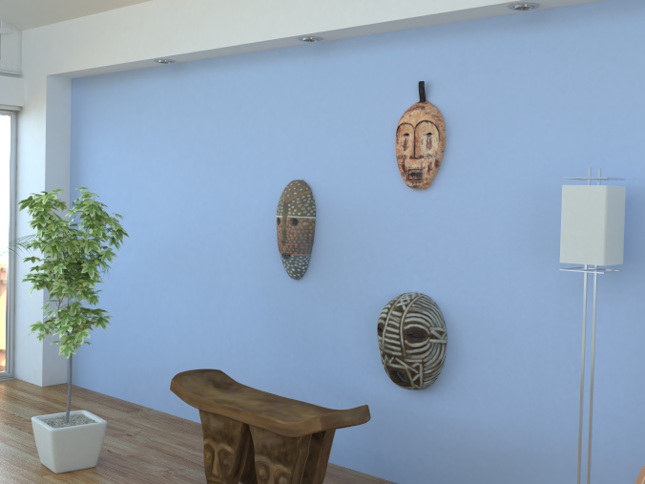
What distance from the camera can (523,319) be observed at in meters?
3.70

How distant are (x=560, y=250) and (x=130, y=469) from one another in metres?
2.37

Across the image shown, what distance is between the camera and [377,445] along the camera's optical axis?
4.24m

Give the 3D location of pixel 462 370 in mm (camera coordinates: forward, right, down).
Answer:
(3913, 638, 588)

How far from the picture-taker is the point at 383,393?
421 cm

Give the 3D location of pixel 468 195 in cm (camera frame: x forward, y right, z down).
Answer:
(387, 66, -21)

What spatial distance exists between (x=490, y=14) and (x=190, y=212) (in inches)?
88.8

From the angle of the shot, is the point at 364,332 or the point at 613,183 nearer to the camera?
the point at 613,183

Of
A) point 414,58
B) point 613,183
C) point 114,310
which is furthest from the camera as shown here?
point 114,310

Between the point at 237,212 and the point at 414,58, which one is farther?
the point at 237,212

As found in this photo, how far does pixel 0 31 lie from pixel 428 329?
12.9ft

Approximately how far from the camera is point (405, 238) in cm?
411

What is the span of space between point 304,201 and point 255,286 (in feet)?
2.11

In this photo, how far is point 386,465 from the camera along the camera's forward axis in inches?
166

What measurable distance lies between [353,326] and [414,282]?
447 mm

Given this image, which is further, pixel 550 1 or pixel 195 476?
pixel 195 476

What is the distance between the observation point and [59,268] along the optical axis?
3996 millimetres

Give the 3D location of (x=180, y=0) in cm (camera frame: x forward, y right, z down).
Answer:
(486, -82, -140)

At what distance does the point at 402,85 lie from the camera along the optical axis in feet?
13.4

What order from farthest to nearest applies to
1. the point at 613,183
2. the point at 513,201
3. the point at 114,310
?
the point at 114,310, the point at 513,201, the point at 613,183

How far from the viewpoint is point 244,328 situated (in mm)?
4856

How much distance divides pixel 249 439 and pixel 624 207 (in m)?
1.91

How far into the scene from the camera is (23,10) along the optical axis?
5.70m
